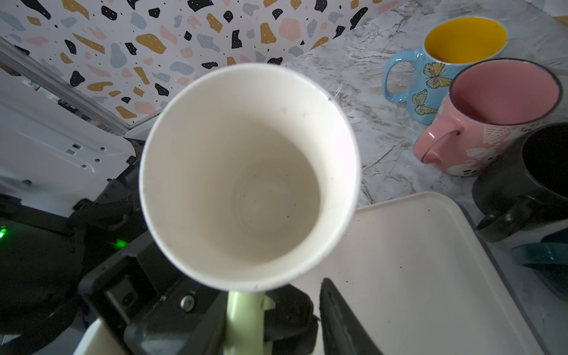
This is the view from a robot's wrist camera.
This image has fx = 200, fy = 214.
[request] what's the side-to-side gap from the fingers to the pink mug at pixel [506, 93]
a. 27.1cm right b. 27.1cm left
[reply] a
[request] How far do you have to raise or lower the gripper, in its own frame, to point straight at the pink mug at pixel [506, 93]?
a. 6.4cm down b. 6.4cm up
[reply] b
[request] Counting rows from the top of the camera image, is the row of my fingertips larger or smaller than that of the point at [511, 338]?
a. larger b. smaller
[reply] b
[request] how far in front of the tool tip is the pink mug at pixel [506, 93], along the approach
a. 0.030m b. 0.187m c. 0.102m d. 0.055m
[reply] b
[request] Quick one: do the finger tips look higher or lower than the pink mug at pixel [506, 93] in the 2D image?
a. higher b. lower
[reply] b
